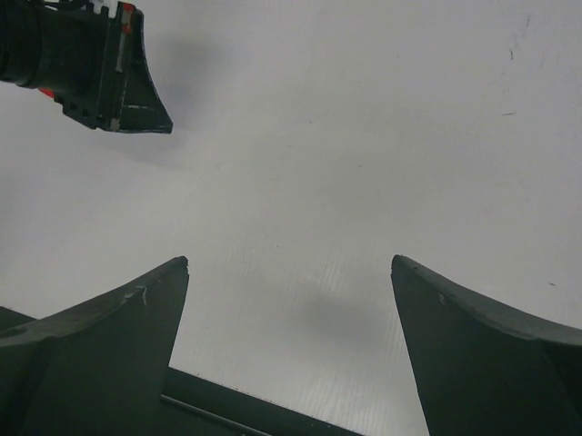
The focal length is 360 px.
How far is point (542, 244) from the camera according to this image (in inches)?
13.05

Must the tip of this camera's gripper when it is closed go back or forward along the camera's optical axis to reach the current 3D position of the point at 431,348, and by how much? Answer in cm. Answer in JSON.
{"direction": "back", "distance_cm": 4.2}

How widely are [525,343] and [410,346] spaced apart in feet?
0.217

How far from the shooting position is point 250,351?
1.199ft

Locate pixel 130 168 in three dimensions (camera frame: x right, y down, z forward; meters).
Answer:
(-0.199, -0.067, 0.434)

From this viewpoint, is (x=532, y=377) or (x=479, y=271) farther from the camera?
(x=479, y=271)

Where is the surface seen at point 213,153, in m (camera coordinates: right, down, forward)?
(-0.092, -0.082, 0.416)

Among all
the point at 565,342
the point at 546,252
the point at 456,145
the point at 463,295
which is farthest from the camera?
the point at 456,145

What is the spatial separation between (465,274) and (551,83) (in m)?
0.218

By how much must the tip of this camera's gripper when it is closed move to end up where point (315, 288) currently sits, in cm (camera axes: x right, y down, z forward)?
(2.5, 5.0, 21.5)

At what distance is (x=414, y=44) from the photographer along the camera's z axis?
39.6cm

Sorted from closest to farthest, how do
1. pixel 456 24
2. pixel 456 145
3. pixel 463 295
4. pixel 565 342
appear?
pixel 565 342, pixel 463 295, pixel 456 145, pixel 456 24

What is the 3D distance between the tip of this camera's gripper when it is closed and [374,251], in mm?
227

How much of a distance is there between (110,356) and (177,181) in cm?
35.4

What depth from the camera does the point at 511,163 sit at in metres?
0.351

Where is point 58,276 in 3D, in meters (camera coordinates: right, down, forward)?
(-0.283, 0.066, 0.426)

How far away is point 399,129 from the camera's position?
380 millimetres

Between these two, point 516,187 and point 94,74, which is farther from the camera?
point 516,187

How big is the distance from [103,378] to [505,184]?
1.234 feet

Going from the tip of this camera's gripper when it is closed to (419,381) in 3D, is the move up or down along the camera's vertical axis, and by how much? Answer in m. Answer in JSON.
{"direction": "down", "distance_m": 0.036}

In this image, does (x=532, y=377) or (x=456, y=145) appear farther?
(x=456, y=145)

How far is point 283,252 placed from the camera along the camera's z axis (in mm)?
378

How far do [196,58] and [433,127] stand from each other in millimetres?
300

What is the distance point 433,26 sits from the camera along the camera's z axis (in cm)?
39.6

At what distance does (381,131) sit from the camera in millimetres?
383

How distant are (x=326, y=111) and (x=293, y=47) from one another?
95 millimetres

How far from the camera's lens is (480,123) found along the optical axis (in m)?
0.365
